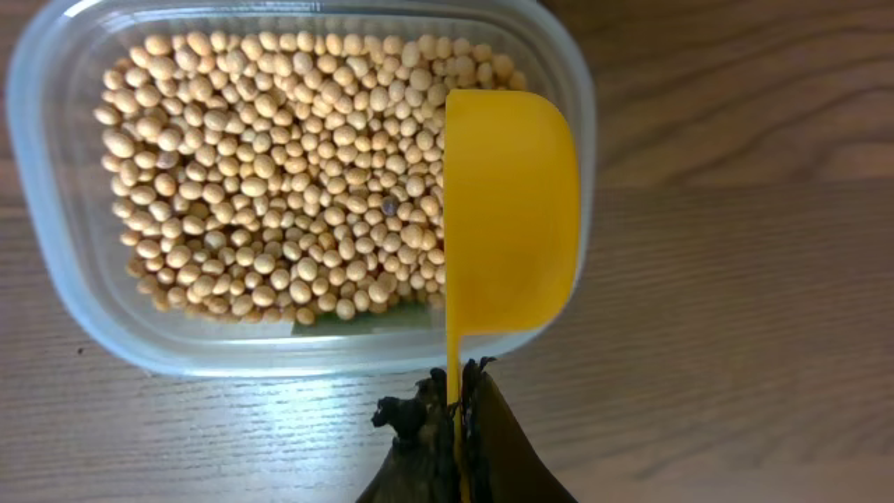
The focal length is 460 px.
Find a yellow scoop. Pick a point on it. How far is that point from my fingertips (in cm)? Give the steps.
Where the fingertips would meet: at (441, 415), depth ≈ 9.5 cm
Yellow scoop: at (510, 162), depth ≈ 9.8 cm
Ahead = object depth − fingertip depth = 9.8 − 9.5 = 0.3 cm
Right of the fingertips ≈ 1.5 cm
Down from the fingertips ≈ -5.4 cm
Distance = √(ahead² + right² + down²) = √(0.3² + 1.5² + (-5.4)²) = 5.6 cm
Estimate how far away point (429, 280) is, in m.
0.165
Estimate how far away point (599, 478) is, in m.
0.270
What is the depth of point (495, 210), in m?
0.097
